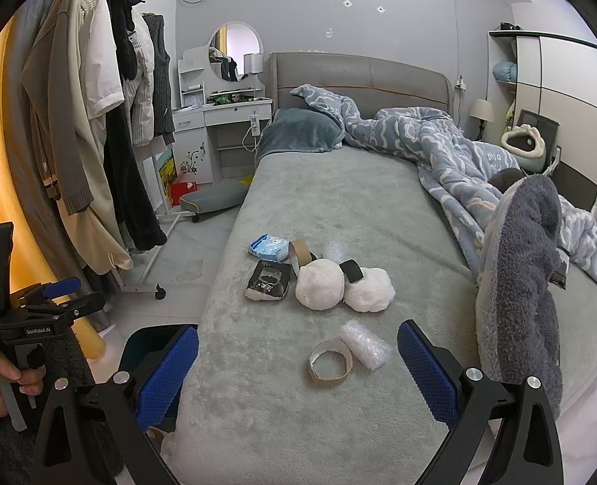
Any idea how far the grey bed at x=350, y=211 is from the blue tissue pack at x=269, y=247 in inches? No need to be exact. Answer in JSON. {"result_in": 9}
How distant is the clothes rack at x=97, y=142 from the black packet at x=267, y=286 in inches? No need to be exact. Answer in JSON. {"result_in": 26}
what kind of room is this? a bedroom
Which is further off, the blue tissue pack at x=269, y=247 or the clothes rack at x=97, y=142? Answer in JSON. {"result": "clothes rack"}
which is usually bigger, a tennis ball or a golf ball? a tennis ball
Report the depth value at the blue duvet at x=439, y=158. Answer in inches. No need to be exact. Answer in JSON. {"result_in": 25}
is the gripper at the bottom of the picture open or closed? wide open
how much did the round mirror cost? i can't tell its price from a photo.
